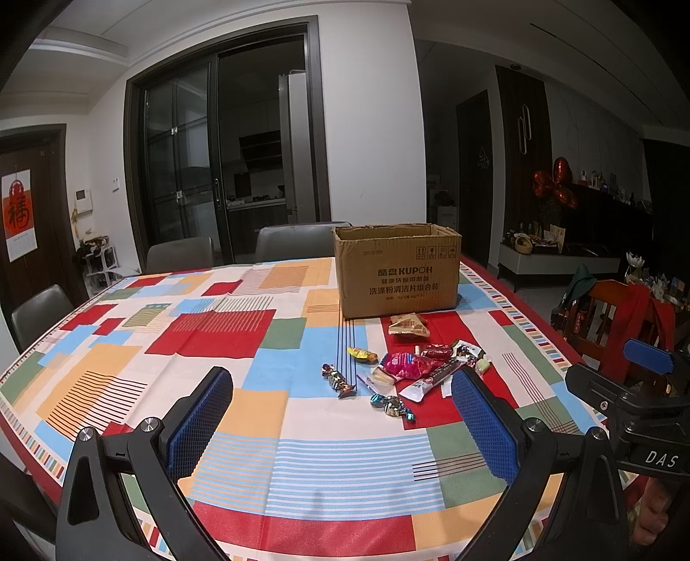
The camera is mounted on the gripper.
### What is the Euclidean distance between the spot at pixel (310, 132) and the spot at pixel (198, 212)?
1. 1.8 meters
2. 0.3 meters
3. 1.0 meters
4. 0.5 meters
3

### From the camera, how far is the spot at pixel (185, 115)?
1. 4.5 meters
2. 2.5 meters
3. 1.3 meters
3

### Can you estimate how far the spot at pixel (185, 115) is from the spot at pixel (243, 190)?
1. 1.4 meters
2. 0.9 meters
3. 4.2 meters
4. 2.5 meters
4

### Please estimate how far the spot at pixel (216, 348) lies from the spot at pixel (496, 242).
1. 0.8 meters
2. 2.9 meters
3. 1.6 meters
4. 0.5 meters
2

